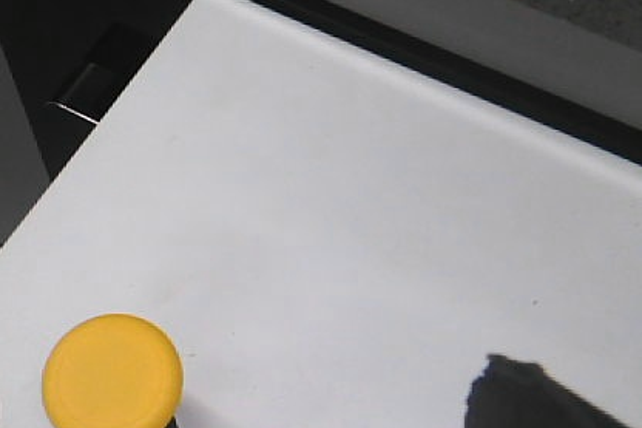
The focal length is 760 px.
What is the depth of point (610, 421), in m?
0.094
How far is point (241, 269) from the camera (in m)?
0.310
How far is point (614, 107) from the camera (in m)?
0.349
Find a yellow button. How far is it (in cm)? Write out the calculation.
Location: (113, 377)
Edges: (43, 383), (181, 383)
Span in the image = 181 - 43 = 138 px
Actual span ≈ 3.7 cm
Depth = focal length × actual span / span in the image = 760 × 3.7 / 138 = 20.4 cm
